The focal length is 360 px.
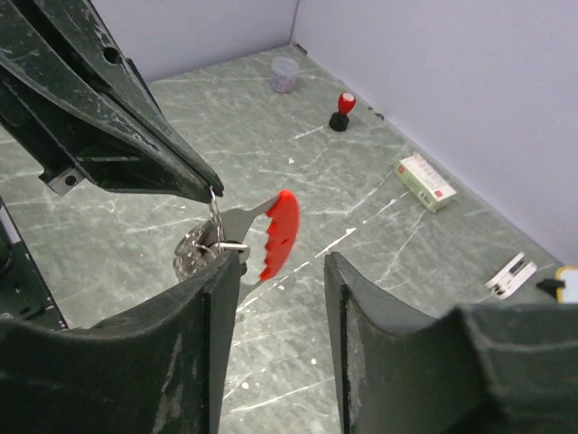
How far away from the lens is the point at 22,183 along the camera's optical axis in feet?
1.772

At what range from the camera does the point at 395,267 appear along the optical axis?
1.920 feet

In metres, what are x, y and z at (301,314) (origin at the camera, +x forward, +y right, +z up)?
(0.507, 0.008, -0.142)

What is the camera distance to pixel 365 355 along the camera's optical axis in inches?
3.11

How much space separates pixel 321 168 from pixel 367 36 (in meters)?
0.337

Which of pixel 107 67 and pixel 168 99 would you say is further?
pixel 168 99

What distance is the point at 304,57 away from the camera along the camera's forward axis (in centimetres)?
90.7

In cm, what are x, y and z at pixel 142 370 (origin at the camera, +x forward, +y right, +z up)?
(6.0, -2.6, -2.7)

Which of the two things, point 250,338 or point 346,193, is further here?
point 346,193

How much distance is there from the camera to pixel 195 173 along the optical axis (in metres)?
0.172

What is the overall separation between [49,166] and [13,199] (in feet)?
1.416

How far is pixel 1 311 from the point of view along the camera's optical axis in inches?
16.64

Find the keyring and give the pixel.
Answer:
(215, 206)

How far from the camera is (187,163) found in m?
0.172

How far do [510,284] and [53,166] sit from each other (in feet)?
2.081

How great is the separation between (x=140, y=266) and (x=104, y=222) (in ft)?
0.311

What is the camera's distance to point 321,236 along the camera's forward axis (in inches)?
23.27

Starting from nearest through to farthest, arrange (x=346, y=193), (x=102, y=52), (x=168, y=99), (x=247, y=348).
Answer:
(x=102, y=52), (x=247, y=348), (x=346, y=193), (x=168, y=99)
